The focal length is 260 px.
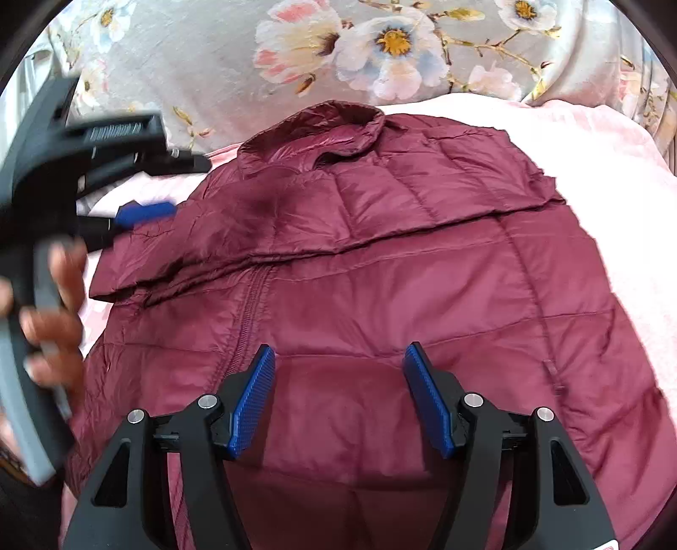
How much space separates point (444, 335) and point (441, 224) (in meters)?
0.08

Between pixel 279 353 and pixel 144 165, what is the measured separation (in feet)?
0.42

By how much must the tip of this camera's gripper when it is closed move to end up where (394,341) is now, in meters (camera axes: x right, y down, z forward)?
(0.024, -0.010, -0.010)

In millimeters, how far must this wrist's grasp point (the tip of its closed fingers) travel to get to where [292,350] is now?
27

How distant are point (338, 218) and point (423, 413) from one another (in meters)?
0.16

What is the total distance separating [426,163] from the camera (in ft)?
0.73

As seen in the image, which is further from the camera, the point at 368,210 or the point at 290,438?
the point at 368,210

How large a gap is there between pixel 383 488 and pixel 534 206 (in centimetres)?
20.3

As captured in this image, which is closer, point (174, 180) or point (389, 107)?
point (389, 107)

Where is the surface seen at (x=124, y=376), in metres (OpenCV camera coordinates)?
(-0.178, 0.077, 0.151)

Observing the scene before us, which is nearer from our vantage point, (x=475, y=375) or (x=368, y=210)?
(x=475, y=375)

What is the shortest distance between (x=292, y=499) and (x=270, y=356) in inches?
2.57

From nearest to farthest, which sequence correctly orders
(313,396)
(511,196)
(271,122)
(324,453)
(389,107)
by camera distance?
(324,453)
(313,396)
(511,196)
(389,107)
(271,122)

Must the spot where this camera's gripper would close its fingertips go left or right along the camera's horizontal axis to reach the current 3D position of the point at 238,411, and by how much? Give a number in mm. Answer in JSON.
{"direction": "left", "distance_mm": 33}

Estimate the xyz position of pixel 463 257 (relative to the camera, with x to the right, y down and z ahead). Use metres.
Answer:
(0.070, -0.015, 0.136)

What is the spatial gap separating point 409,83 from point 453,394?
21.61 inches

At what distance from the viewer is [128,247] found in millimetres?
255

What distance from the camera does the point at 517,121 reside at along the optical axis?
1.029ft

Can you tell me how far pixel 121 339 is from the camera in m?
0.20

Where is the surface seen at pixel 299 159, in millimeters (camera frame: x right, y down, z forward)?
(-56, -174, 335)

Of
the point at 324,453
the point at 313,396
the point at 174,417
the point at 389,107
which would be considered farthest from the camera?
the point at 389,107

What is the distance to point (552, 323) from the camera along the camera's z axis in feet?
0.32

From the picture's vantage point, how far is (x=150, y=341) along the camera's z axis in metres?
0.17

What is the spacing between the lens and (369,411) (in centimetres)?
9.9

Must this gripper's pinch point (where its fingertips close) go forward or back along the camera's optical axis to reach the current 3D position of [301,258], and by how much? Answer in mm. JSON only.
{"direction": "forward", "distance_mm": 53}

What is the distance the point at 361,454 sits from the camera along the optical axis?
8.7 cm

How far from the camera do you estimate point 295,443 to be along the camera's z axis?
96 millimetres
